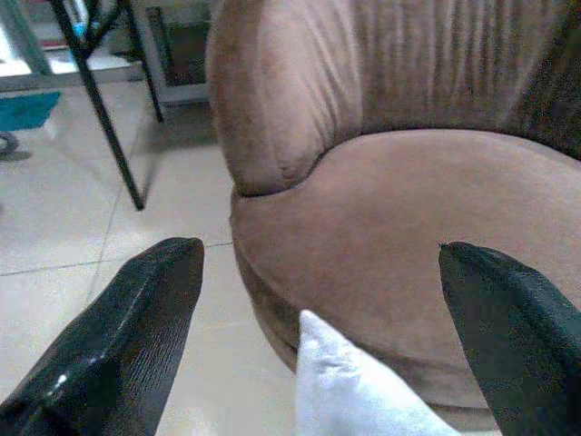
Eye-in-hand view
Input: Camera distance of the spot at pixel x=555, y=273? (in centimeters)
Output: approx. 47.1cm
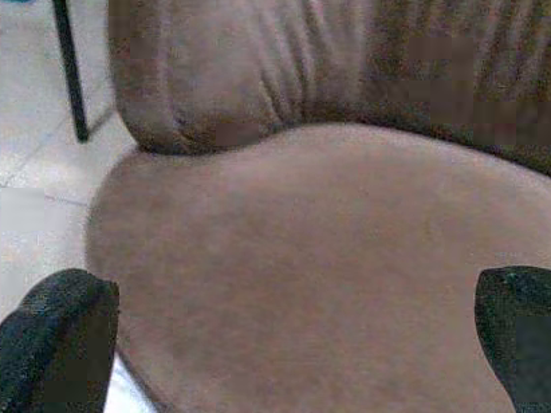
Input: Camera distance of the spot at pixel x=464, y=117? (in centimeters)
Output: approx. 70.6cm
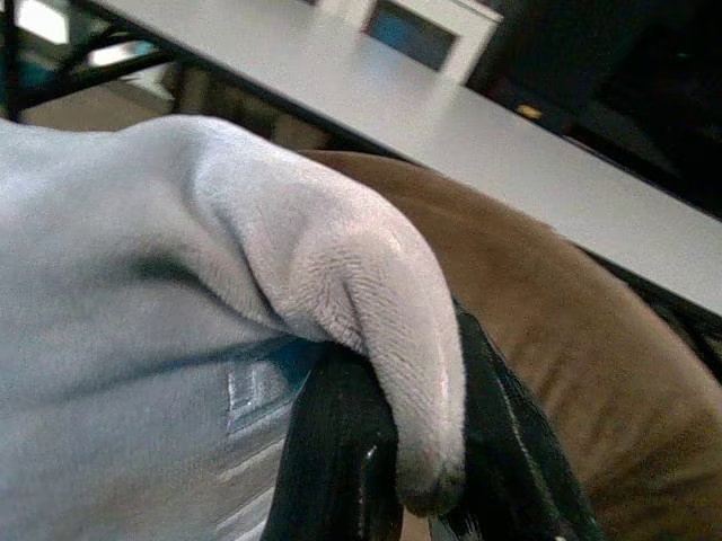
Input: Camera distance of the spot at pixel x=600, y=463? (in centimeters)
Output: approx. 51.2cm
